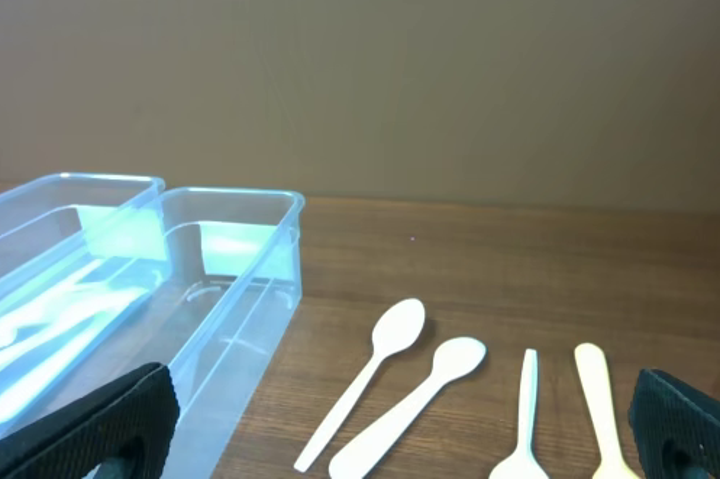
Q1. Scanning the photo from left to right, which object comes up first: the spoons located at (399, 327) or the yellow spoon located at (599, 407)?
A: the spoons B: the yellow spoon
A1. A

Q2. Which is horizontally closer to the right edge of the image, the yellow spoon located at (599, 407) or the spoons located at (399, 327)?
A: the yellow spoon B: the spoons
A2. A

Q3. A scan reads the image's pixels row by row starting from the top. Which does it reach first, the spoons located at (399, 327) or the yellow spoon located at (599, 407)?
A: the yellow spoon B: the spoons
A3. B

